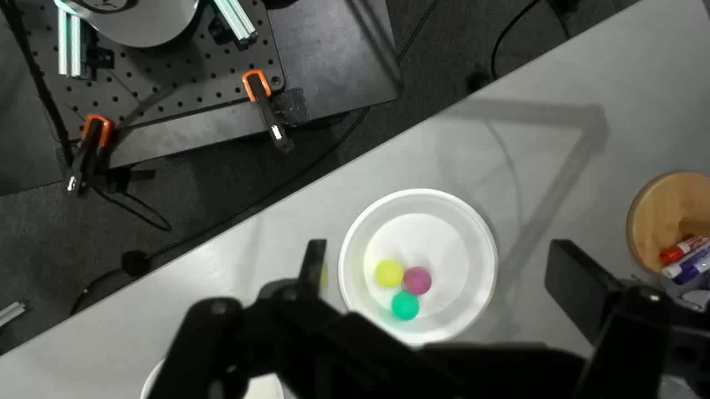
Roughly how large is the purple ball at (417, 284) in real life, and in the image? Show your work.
True span ≈ 3.9 cm
Endpoints: (417, 266), (417, 295)
Span in the image = 295 - 266 = 29 px
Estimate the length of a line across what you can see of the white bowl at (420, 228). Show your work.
True span ≈ 22.4 cm
Endpoints: (353, 222), (487, 304)
Span in the image = √((487 - 353)² + (304 - 222)²) = 157 px
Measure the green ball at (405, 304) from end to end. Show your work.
True span ≈ 3.8 cm
Endpoints: (405, 291), (405, 320)
Span in the image = 320 - 291 = 29 px
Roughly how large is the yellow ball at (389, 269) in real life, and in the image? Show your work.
True span ≈ 3.8 cm
Endpoints: (389, 259), (389, 287)
Span in the image = 287 - 259 = 28 px
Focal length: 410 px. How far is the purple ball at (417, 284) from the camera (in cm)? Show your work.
Depth = focal length · true span / span in the image = 410 · 3.9 / 29 = 55.1 cm
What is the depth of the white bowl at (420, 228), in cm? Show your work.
Depth = focal length · true span / span in the image = 410 · 22.4 / 157 = 58.5 cm
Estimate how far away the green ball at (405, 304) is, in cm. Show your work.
Depth = focal length · true span / span in the image = 410 · 3.8 / 29 = 53.7 cm
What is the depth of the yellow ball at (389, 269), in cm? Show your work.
Depth = focal length · true span / span in the image = 410 · 3.8 / 28 = 55.6 cm
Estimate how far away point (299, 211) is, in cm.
56.9
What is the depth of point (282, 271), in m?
0.576
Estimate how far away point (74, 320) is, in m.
0.557
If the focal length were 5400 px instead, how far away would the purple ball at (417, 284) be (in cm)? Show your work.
Depth = focal length · true span / span in the image = 5400 · 3.9 / 29 = 726.2 cm
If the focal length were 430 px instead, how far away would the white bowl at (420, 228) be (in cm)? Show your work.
Depth = focal length · true span / span in the image = 430 · 22.4 / 157 = 61.4 cm
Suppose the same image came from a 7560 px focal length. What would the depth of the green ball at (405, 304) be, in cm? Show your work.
Depth = focal length · true span / span in the image = 7560 · 3.8 / 29 = 990.6 cm
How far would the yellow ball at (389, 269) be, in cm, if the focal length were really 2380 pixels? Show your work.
Depth = focal length · true span / span in the image = 2380 · 3.8 / 28 = 323.0 cm
